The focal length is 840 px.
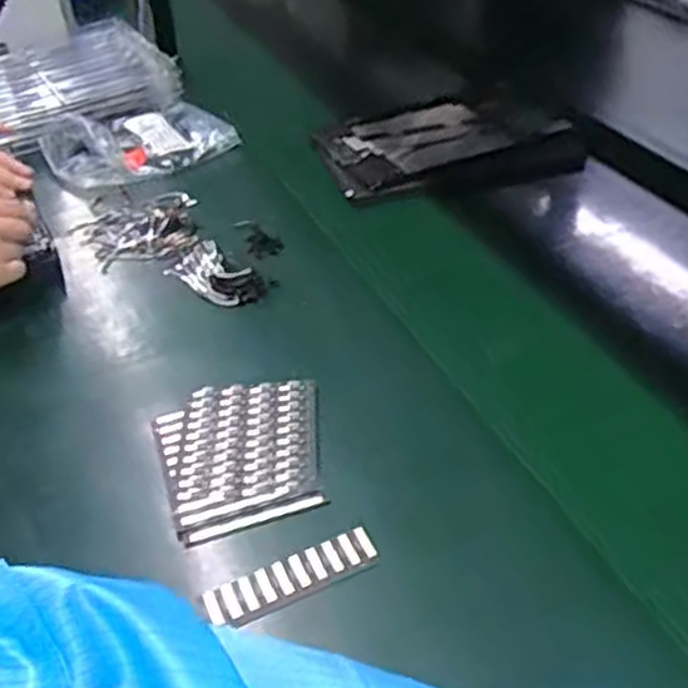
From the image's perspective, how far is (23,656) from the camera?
0.871 feet

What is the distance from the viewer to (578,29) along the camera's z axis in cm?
130.7

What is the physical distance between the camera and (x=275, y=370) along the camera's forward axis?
0.607 m

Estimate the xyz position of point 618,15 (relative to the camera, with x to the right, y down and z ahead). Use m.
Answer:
(0.403, -0.484, 1.251)

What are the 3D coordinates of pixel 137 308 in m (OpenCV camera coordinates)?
(-0.167, -0.028, 0.674)

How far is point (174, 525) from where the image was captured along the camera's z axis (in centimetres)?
50.2

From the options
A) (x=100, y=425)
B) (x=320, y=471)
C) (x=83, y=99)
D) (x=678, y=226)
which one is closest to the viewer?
(x=320, y=471)

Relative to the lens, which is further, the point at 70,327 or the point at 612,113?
the point at 612,113

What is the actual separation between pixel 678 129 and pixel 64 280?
81.4cm

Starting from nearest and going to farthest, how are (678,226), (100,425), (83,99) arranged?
(100,425), (678,226), (83,99)

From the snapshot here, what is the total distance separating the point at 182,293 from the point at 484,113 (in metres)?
0.436

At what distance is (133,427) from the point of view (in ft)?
1.888

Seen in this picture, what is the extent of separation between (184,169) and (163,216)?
10.1 centimetres

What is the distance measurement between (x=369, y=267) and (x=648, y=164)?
1.053 feet

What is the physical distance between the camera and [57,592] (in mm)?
268

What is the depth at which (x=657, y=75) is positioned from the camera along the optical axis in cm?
116.3

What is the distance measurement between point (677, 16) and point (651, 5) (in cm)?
6.1

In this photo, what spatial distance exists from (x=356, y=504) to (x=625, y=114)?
0.887 m

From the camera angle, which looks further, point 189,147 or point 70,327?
point 189,147

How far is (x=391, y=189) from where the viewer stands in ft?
2.612

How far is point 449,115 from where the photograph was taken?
90.6 cm

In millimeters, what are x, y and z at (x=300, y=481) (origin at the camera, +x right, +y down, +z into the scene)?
(-27, 84, 516)

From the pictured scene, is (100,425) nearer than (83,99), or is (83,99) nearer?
(100,425)
